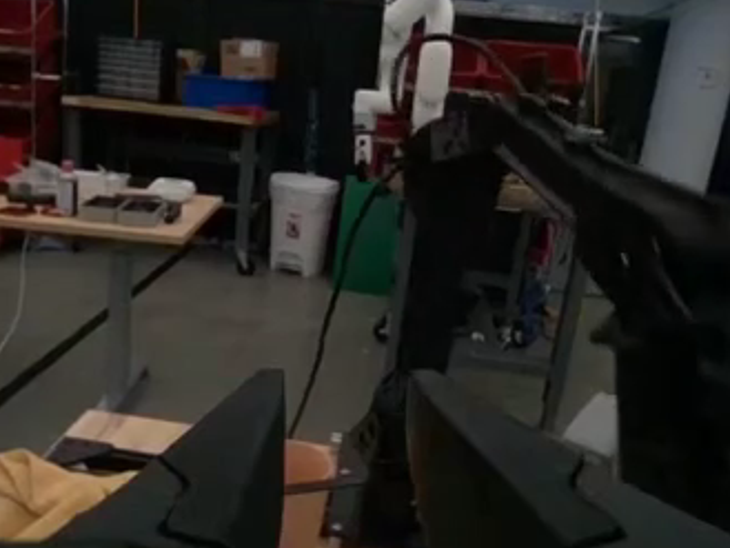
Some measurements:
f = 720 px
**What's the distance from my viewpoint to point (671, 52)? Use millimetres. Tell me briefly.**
Along the camera's viewing axis, point (671, 52) is 5705 mm out.

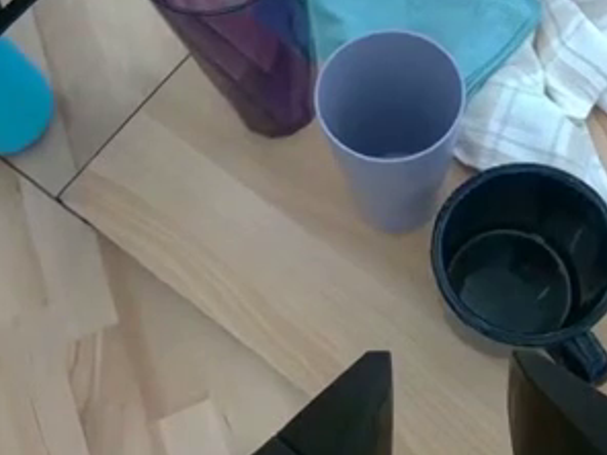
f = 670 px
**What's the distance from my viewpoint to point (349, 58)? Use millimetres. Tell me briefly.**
Along the camera's viewing axis, point (349, 58) is 360 mm out.

